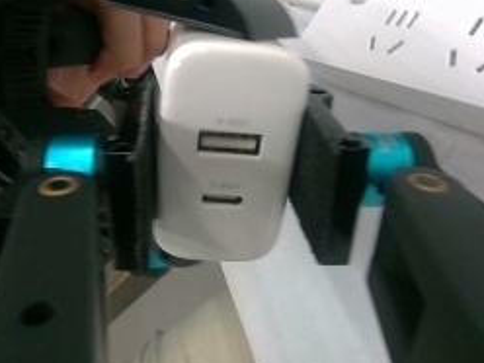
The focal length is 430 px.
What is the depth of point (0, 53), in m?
0.138
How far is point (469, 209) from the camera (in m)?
0.066
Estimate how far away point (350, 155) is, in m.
0.079
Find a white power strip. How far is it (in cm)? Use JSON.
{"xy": [453, 28], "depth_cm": 16.9}
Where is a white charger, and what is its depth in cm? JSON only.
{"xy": [233, 80], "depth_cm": 8.8}
